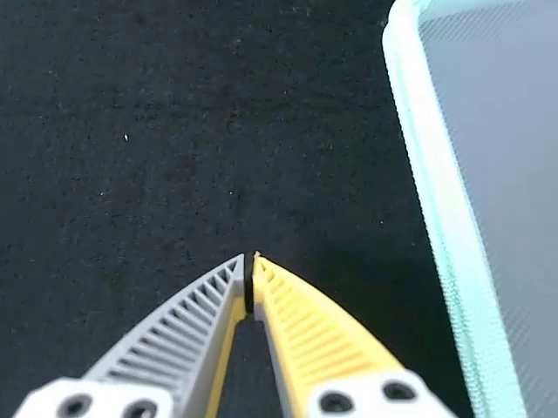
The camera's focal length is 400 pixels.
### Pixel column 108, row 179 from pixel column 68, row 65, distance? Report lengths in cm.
6.9cm

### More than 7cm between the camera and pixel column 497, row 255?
yes

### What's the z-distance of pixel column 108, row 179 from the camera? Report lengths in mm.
176mm

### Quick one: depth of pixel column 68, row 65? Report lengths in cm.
19.9cm

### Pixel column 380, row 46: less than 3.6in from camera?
no

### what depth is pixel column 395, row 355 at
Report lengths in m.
0.140m

